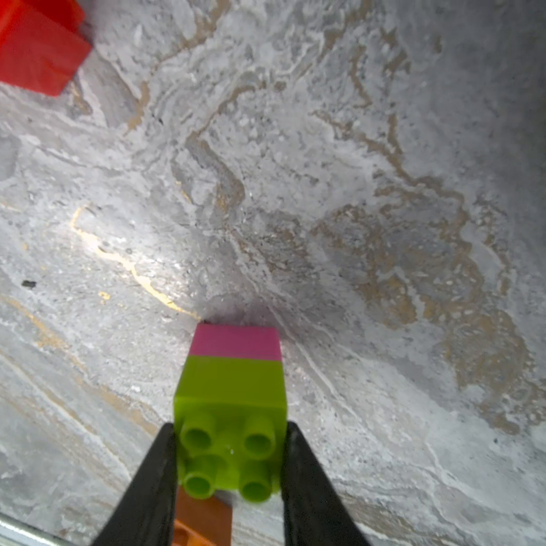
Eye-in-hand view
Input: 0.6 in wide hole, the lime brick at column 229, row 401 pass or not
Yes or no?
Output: No
